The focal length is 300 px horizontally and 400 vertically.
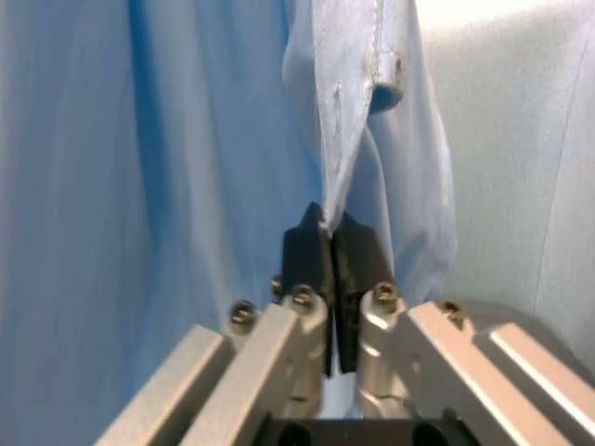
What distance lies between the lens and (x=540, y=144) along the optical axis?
430 millimetres

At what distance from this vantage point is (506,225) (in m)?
0.480

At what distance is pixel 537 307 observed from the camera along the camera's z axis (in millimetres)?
486

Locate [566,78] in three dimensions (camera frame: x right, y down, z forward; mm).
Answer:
(358, -138, 399)

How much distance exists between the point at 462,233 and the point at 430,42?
0.236m

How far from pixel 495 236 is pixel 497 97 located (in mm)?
166

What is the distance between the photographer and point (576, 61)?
391mm

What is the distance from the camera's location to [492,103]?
44.0 centimetres

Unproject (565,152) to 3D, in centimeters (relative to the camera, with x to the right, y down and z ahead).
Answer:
(36.7, -6.7, 40.9)

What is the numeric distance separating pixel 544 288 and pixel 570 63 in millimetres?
247

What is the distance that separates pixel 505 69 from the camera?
42.6cm

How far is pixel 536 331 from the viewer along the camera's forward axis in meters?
0.489

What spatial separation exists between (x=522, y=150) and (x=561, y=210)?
0.262 ft

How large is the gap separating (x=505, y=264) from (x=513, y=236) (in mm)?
39

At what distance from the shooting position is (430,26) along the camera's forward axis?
1.474 ft

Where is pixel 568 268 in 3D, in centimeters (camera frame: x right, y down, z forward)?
(39.4, 5.4, 43.4)

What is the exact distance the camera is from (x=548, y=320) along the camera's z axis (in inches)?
18.77
